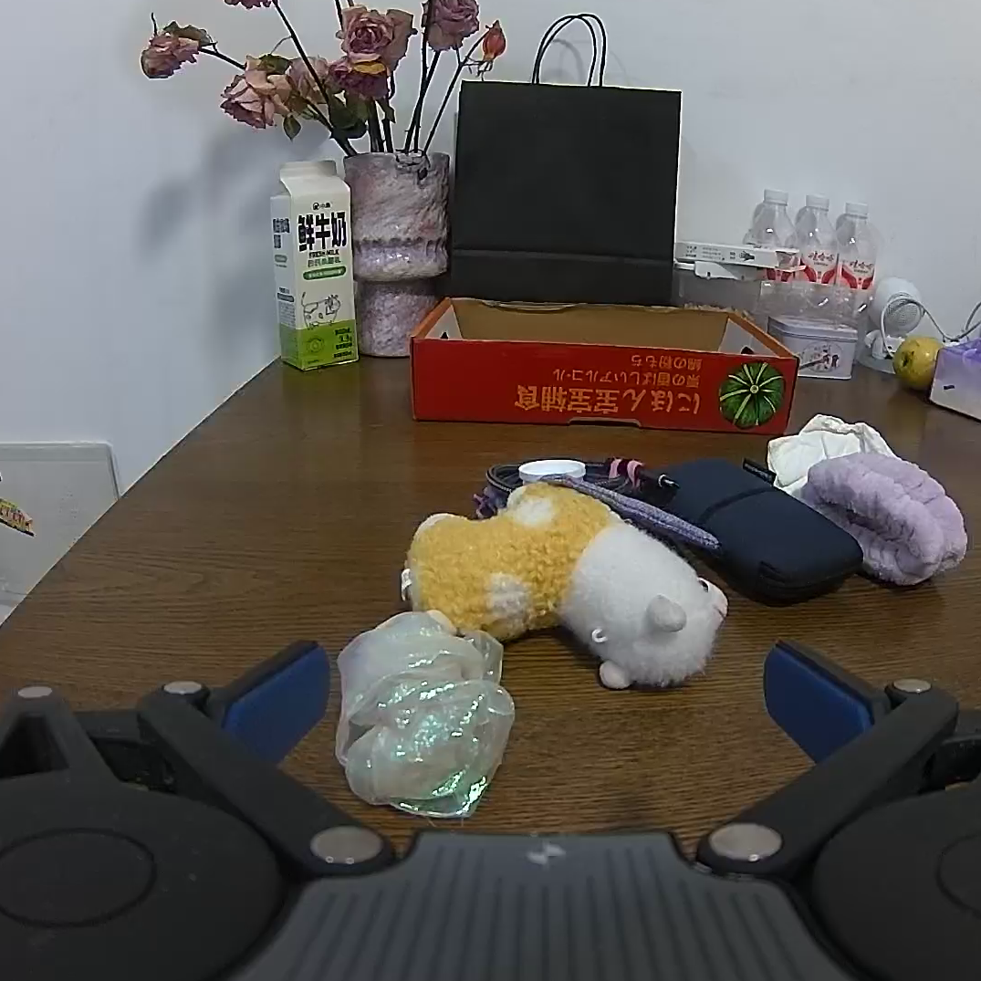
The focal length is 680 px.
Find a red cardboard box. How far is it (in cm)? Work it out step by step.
Position in the image: (487, 362)
Edges: (411, 357), (795, 374)
Apparent size = sqrt((795 - 411)^2 + (374 - 357)^2) = 384 px
Actual size ≈ 32.3 cm
Depth = focal length * actual size / apparent size = 680 * 32.3 / 384 = 57.2 cm
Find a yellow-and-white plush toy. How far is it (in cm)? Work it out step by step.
Position in the image: (553, 560)
Edges: (420, 524), (714, 635)
Apparent size = sqrt((714 - 420)^2 + (635 - 524)^2) = 314 px
Actual size ≈ 13.2 cm
Depth = focal length * actual size / apparent size = 680 * 13.2 / 314 = 28.6 cm
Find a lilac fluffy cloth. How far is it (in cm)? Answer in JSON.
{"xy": [903, 518], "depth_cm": 32.8}
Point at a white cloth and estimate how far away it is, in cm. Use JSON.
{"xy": [827, 436], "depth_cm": 43.0}
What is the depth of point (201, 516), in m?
0.396
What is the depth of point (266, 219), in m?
0.806
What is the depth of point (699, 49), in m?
0.745
